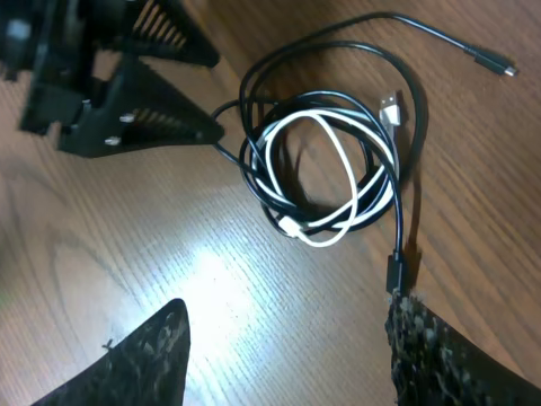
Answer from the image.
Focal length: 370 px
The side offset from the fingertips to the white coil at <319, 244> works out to 2.9 centimeters right.
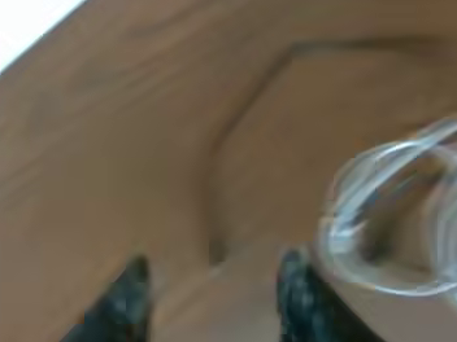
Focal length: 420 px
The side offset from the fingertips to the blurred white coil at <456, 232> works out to 17.6 centimeters right.
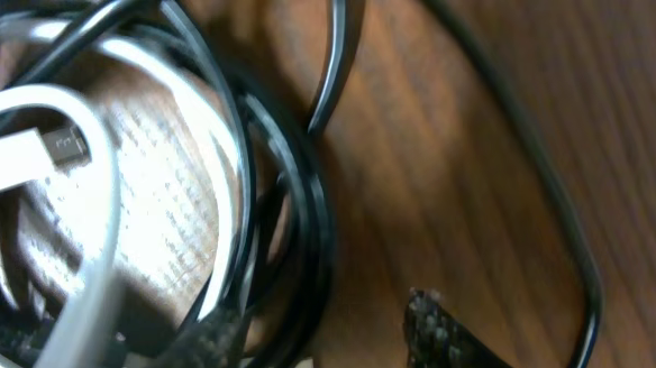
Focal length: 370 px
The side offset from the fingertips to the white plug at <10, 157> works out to 7.3 centimeters left.
